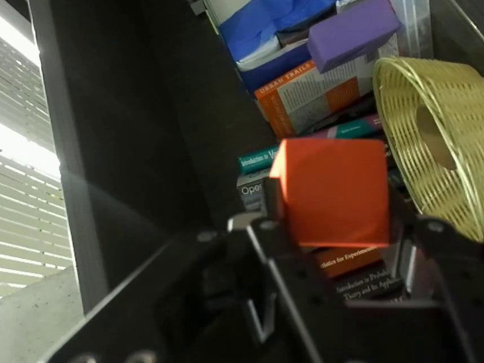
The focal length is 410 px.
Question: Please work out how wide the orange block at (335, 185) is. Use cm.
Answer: It's about 4cm across.

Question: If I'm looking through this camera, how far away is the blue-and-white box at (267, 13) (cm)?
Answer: It's 47cm away.

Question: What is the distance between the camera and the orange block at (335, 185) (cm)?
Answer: The orange block at (335, 185) sits about 15cm away.

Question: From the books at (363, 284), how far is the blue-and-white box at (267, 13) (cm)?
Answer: It comes to 32cm.

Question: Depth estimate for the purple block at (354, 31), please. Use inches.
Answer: Around 15in.

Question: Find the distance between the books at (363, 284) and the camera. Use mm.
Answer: Its depth is about 444mm.

